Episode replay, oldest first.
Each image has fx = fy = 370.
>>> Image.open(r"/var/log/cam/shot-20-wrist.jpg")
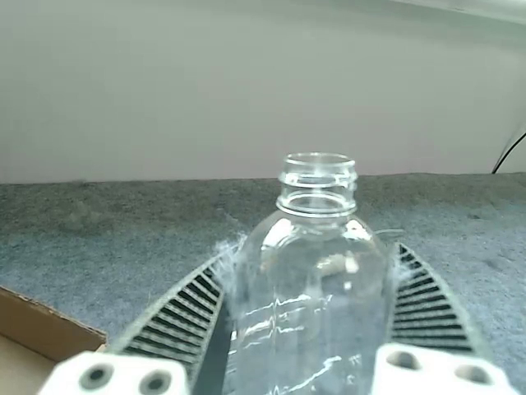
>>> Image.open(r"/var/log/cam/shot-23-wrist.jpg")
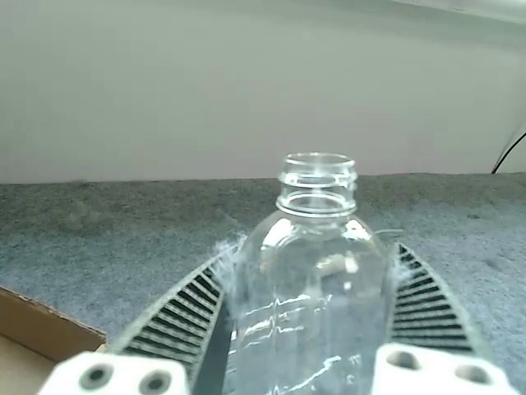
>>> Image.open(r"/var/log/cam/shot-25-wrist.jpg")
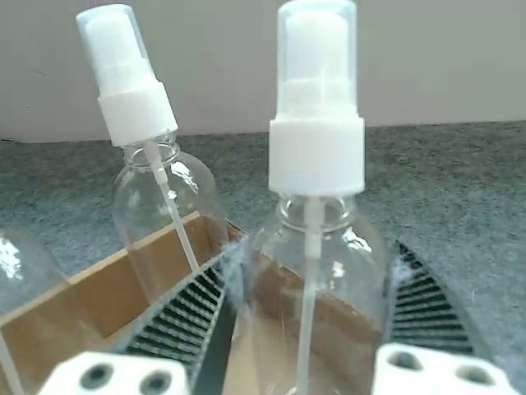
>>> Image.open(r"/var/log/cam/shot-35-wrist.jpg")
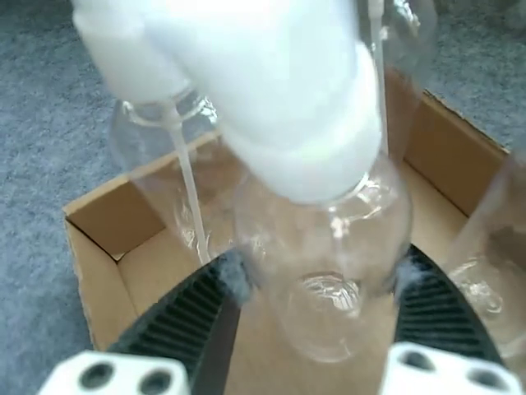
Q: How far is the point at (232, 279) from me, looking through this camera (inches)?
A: 4 inches.
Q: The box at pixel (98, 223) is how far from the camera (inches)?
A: 6 inches.
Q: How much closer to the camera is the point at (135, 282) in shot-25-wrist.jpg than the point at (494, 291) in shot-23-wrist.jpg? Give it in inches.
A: 6 inches.
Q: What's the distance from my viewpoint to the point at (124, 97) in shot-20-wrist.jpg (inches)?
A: 16 inches.
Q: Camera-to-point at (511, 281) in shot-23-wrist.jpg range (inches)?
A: 15 inches.
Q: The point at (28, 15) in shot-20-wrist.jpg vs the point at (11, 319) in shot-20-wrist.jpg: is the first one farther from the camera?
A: Yes.
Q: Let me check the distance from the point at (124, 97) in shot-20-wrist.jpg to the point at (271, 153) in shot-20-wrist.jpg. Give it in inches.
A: 8 inches.
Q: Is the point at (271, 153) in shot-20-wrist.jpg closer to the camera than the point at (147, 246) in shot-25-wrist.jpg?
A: No.
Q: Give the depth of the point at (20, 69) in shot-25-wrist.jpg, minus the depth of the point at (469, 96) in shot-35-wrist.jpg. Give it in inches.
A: 8 inches.
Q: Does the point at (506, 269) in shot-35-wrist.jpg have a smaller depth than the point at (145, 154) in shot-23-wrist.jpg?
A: Yes.
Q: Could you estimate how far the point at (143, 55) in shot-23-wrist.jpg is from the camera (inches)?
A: 15 inches.
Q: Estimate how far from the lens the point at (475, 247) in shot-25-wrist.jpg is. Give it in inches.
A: 8 inches.
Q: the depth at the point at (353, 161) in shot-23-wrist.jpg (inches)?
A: 21 inches.
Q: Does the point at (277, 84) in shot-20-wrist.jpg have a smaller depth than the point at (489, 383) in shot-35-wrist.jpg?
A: No.
